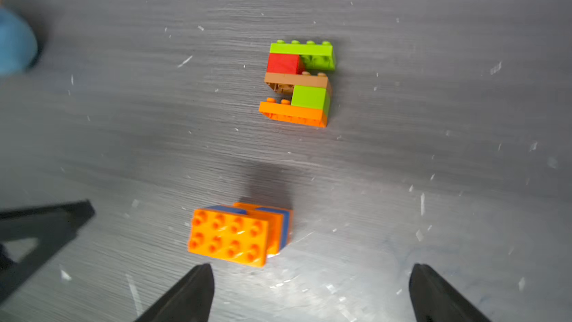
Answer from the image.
Which way in the image, up or down, should the robot move the lime green brick at (317,56) to put it at the orange-and-blue lego assembly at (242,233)? Down.
In which horizontal direction in the image must the orange-and-blue lego assembly be moved to line up with the gripper? Right.
